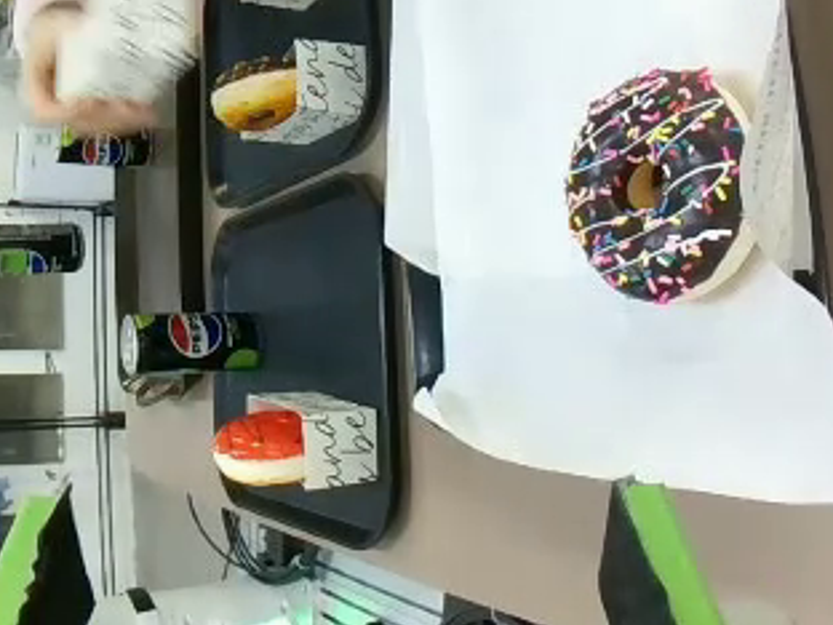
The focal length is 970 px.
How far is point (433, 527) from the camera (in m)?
0.56
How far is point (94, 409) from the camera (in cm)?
375.7
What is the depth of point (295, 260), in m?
0.71
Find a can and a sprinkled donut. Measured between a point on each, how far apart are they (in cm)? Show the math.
Can: pixel (190, 340), depth ≈ 73.3 cm
Sprinkled donut: pixel (652, 174), depth ≈ 34.9 cm
Offset in the image plane ≈ 23.7 cm
Depth offset = 73.3 - 34.9 = 38.4 cm
Total distance = √(offset in the image plane² + depth offset²) = √(23.7² + 38.4²) = 45.1 cm
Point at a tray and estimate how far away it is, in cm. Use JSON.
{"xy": [303, 263], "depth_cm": 70.1}
